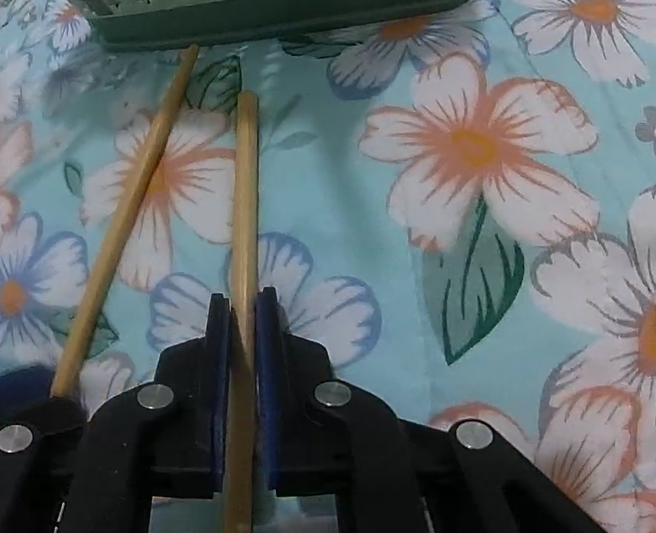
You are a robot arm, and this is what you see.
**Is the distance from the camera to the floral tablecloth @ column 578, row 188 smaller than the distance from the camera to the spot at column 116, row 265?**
Yes

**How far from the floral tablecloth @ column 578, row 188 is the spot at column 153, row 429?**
11.7 centimeters

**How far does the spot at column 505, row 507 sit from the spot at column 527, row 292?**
6.0 centimeters

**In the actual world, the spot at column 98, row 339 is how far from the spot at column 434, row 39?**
15.1 centimeters

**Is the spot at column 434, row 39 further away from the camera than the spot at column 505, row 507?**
Yes

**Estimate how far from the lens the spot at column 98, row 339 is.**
13.5 centimeters

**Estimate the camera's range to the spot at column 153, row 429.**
7.3 centimeters

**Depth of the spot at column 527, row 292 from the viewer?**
10.9 centimeters

